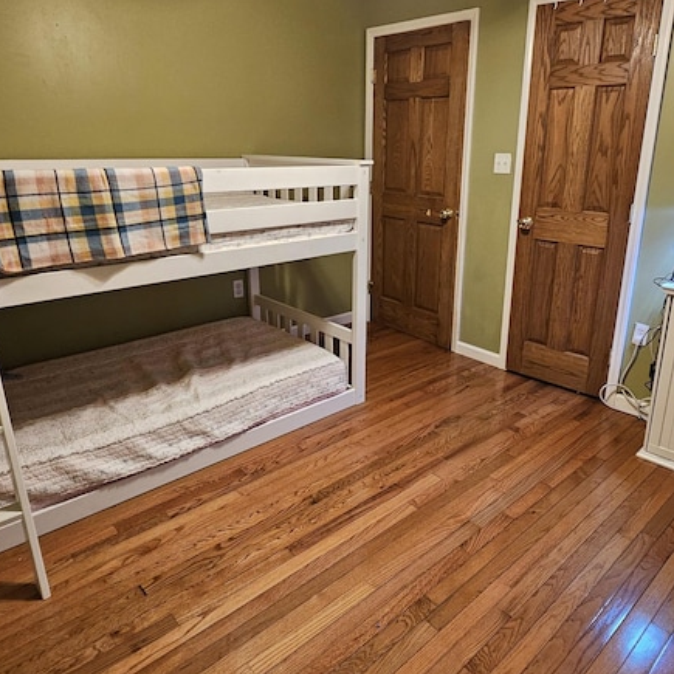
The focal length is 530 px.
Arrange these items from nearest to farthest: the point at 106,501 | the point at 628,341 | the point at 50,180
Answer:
the point at 50,180 → the point at 106,501 → the point at 628,341

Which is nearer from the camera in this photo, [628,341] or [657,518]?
[657,518]

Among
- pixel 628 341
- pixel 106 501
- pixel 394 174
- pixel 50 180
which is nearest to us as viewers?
pixel 50 180

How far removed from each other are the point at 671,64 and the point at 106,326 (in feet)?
10.1

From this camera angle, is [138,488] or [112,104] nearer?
[138,488]

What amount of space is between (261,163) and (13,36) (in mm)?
1268

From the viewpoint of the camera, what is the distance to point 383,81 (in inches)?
138

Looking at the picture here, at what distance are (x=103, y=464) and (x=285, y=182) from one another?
1.33 meters

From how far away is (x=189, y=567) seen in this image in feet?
5.99

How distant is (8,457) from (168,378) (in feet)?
3.02

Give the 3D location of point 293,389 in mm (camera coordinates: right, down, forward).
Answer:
(-198, 244, 2575)

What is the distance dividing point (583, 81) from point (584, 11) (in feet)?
1.06

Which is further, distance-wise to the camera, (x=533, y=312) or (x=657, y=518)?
(x=533, y=312)

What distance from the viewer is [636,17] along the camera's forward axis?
228 centimetres

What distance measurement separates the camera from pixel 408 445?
97.8 inches

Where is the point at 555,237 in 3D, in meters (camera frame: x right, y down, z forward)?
(1.21, -0.55, 2.83)

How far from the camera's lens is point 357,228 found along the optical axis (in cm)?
264

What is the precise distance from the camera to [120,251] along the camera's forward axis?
192cm

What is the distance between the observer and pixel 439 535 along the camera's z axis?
1.92 metres

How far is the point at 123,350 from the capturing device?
289 centimetres

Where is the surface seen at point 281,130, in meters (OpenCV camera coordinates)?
(-0.35, -1.32, 3.36)

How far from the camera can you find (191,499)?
216 cm

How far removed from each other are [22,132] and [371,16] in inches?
89.9
